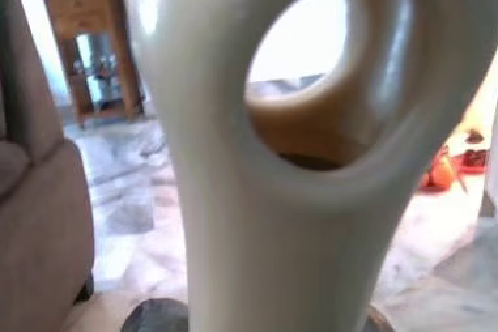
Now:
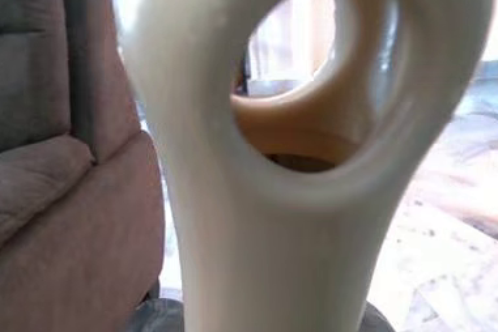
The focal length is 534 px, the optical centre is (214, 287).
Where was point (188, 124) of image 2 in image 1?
moved
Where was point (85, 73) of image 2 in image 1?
[15, 88]
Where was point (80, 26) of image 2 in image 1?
[7, 49]
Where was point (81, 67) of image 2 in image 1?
[11, 83]
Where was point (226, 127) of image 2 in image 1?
moved
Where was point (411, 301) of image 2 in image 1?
hidden
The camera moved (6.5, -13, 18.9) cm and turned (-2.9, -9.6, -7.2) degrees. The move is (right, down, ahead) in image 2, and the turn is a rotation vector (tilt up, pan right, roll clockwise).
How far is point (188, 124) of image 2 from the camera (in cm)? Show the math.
In image 1: it moved, so can't triangulate
Estimated depth ≈ 6.9 cm
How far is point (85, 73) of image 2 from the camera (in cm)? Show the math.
In image 1: (15, 88)
Lens distortion: small
Without the rotation = (15, 88) rotated by (2.9, 9.6, 7.2) degrees = (136, 48)
Parallax in x = 136 − 85 = 51 px
Pixels from centre = 136 − 214 = -78 px
Depth = (focal length × move right − pixels from centre × move ahead) ÷ parallax = (534 × 6.5 − (-78) × 18.9) ÷ 51 = (3471 − (-1474.2)) ÷ 51 = 4945.2 ÷ 51 = 97.0 cm
